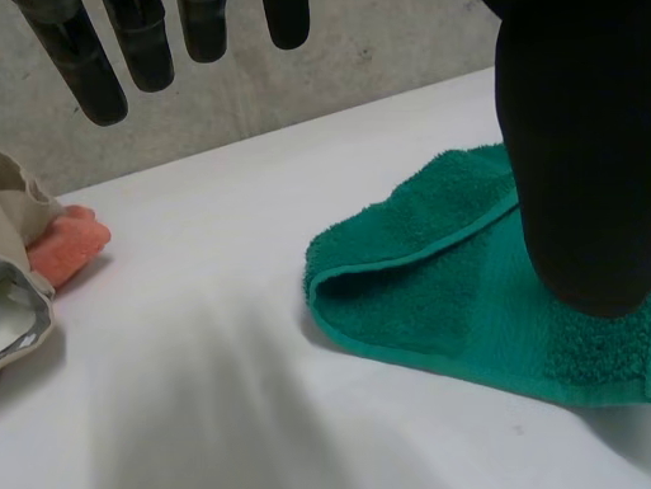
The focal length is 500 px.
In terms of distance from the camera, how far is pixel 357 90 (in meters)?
0.776

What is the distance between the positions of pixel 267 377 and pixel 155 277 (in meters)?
0.153

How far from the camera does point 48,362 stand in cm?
28.3

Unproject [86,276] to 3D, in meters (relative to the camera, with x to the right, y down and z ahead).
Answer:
(-0.185, 0.025, 0.377)

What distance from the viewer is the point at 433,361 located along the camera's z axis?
23.4 cm

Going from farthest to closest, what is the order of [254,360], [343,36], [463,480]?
[343,36]
[254,360]
[463,480]

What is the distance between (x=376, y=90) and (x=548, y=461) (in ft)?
2.246

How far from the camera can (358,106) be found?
30.96 inches

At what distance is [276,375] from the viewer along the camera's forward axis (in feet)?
0.811

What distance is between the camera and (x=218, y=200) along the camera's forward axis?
0.486 m

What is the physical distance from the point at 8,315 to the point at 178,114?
1.487 ft

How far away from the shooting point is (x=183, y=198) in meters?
0.513

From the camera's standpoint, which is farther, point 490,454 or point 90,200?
point 90,200

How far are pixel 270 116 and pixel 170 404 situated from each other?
1.838 feet

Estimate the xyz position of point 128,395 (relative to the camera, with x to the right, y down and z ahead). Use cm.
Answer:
(-10.0, 7.7, 24.9)

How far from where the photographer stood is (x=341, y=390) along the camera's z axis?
0.763ft
